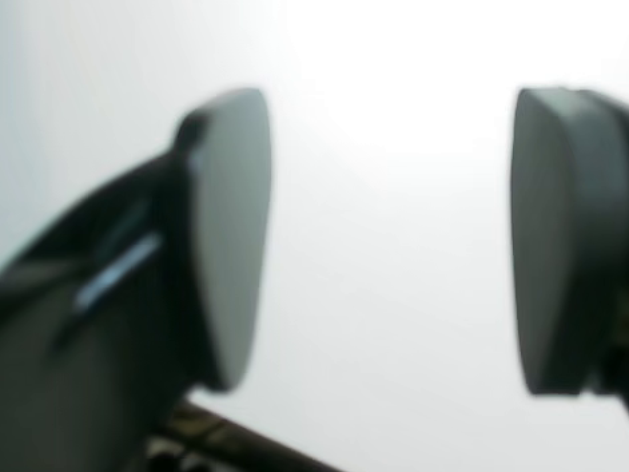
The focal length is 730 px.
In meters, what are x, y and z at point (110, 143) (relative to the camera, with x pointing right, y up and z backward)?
(-0.067, 0.031, -0.249)

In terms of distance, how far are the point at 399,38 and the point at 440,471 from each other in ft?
0.501

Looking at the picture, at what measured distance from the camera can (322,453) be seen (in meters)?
0.247

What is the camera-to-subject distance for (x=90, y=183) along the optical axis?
247 mm

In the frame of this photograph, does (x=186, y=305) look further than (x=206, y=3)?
No

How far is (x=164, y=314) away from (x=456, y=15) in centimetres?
20.6

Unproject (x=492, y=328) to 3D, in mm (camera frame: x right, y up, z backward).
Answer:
(63, -32, -254)

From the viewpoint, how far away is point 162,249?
8.8cm

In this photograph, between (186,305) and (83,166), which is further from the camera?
(83,166)

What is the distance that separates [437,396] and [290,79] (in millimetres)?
121

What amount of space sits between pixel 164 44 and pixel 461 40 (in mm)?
106

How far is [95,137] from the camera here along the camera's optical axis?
24.9cm

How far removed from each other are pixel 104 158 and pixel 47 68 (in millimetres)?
36

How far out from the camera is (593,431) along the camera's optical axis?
254 mm

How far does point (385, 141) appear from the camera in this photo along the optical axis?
0.841 ft

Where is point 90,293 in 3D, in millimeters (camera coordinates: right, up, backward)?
(-23, -6, -79)

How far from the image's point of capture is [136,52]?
25.3 cm

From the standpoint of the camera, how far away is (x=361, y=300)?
25.1 centimetres

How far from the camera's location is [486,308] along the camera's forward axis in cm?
25.4

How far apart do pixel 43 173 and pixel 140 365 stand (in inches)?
6.88
